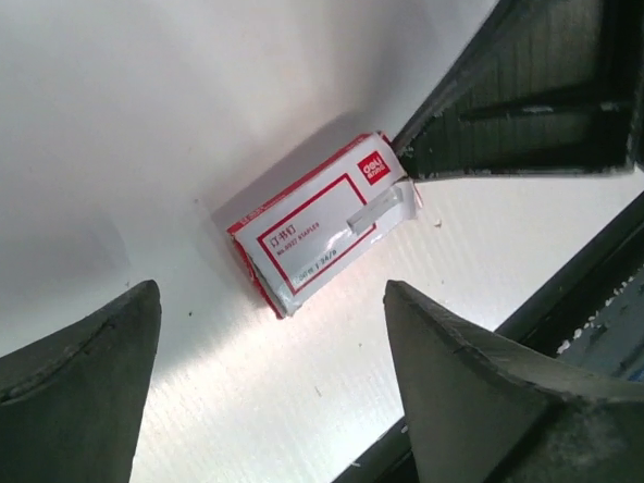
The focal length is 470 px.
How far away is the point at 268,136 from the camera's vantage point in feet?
0.589

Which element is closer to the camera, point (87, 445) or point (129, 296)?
point (87, 445)

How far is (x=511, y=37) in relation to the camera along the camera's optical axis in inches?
6.04

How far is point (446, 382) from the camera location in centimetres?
9.9

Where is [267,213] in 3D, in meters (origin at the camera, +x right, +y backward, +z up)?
(-0.020, -0.170, 0.010)

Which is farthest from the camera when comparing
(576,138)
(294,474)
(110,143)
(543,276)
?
(543,276)

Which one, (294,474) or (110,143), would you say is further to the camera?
(294,474)

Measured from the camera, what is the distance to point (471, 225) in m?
0.242

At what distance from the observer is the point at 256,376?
0.183m

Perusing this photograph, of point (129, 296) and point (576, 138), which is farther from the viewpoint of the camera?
point (576, 138)

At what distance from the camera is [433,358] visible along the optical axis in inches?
4.22

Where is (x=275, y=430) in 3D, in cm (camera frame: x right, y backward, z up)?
(-1.9, -18.9, -7.6)

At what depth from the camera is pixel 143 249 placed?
157 mm

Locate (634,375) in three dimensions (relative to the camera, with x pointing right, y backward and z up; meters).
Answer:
(0.201, -0.322, -0.087)

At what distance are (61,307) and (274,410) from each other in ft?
0.300

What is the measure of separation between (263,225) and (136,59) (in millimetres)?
71

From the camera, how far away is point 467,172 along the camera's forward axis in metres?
0.182

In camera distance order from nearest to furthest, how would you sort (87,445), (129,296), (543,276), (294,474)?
(87,445)
(129,296)
(294,474)
(543,276)

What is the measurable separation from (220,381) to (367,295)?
0.074 m

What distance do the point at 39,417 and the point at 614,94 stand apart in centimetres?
17.8

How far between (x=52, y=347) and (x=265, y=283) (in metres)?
0.086

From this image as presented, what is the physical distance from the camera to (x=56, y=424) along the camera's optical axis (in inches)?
2.96

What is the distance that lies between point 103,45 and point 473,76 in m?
0.124
